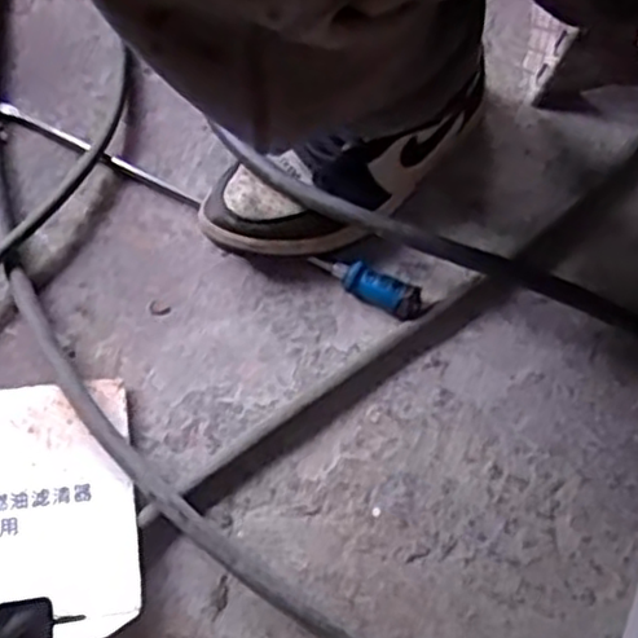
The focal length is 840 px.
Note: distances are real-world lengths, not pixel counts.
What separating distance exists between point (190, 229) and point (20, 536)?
281mm

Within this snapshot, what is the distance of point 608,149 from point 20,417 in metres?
0.541

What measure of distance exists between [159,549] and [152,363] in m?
0.148

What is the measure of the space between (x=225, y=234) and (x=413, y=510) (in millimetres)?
258

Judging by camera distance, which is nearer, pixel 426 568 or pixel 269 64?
pixel 269 64

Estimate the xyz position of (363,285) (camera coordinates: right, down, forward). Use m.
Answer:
(0.035, -0.026, 0.669)

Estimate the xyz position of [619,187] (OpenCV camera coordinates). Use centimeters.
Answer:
(25.7, -11.3, 73.4)

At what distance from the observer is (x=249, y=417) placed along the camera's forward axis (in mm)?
652

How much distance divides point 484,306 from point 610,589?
239mm

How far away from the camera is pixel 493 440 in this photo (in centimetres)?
65.4

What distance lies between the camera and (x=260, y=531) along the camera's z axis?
2.042 ft

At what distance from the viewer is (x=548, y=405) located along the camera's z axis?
0.667 m

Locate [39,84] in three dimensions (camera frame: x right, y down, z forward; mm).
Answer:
(-246, -205, 747)

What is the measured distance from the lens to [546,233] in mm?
708

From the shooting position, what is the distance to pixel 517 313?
69.3 cm

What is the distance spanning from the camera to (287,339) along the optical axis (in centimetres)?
67.7

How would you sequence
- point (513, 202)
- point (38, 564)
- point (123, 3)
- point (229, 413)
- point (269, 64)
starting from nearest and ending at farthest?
point (123, 3)
point (269, 64)
point (38, 564)
point (229, 413)
point (513, 202)

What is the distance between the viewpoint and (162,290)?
0.691 m

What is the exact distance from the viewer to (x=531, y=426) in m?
0.660

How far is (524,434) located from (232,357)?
0.238m

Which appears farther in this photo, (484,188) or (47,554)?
(484,188)

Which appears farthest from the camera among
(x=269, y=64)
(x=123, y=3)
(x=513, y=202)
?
(x=513, y=202)

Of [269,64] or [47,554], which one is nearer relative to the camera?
[269,64]
